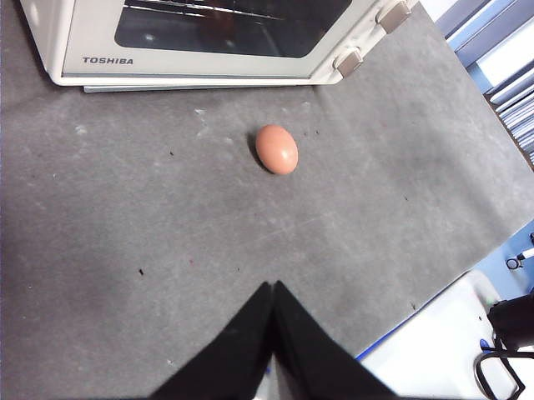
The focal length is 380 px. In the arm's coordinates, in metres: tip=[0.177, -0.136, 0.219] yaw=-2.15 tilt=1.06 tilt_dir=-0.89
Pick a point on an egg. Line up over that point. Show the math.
Egg: pixel (277, 149)
Where the gripper would land: (136, 391)
Gap right in the image ≈ 0.094 m
Gap up in the image ≈ 0.240 m
Image right, in the arm's axes = (cos(yaw), sin(yaw)) = (cos(-2.15), sin(-2.15)) = (-0.547, -0.837)
Image up, in the arm's axes = (-sin(yaw), cos(yaw)) = (0.837, -0.547)
Move = gap right × image right + gap up × image up = 0.094 × (-0.547, -0.837) + 0.240 × (0.837, -0.547) = (0.149, -0.210) m
Goal = tip + move = (0.177, -0.136) + (0.149, -0.210) = (0.326, -0.346) m
Distance to move = √(0.149² + (-0.210)²) = 0.257 m
Lined up to begin with (within 0.02 m)? 0.257 ≥ 0.02, so no
